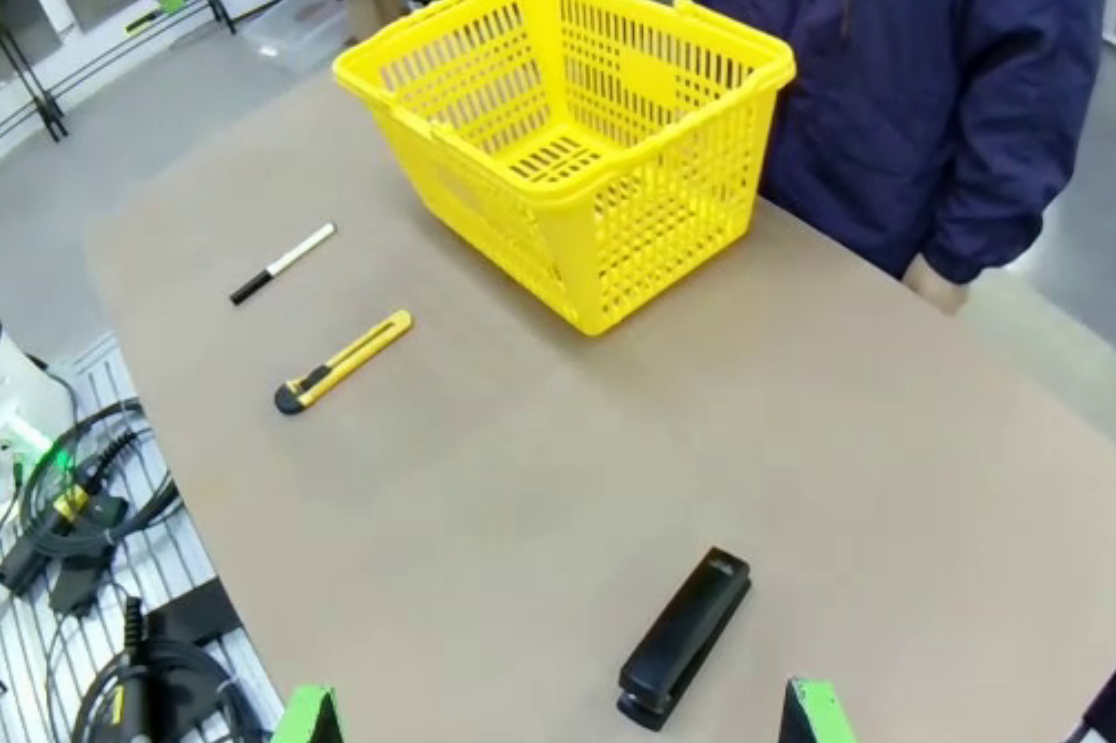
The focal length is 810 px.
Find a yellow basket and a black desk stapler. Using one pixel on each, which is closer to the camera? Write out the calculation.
Yellow basket: at (577, 120), depth ≈ 82.2 cm
Black desk stapler: at (655, 675), depth ≈ 45.6 cm
Compare the depths: 45.6 < 82.2
Answer: black desk stapler
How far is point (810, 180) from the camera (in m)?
0.749
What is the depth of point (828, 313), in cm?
63.7
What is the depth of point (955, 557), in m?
0.503
